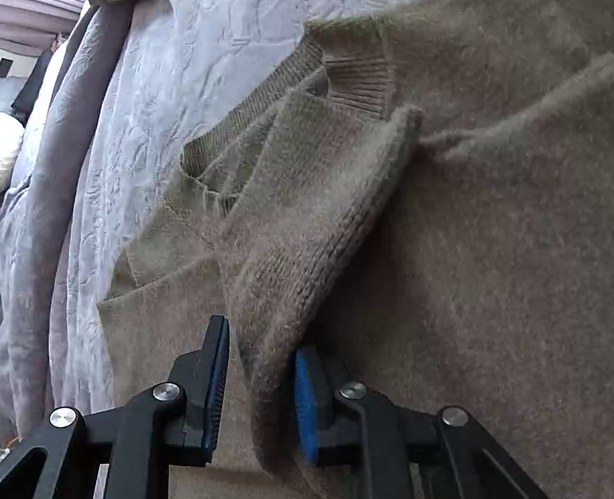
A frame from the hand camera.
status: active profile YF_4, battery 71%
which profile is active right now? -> The active profile is YF_4.
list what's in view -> A brownish knit garment, a light grey quilted cover, and a black gripper with blue on its inner pads.
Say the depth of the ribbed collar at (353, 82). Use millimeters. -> 131
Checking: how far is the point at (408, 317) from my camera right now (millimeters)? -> 114
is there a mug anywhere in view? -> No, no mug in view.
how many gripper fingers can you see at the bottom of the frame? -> There are two gripper fingers.
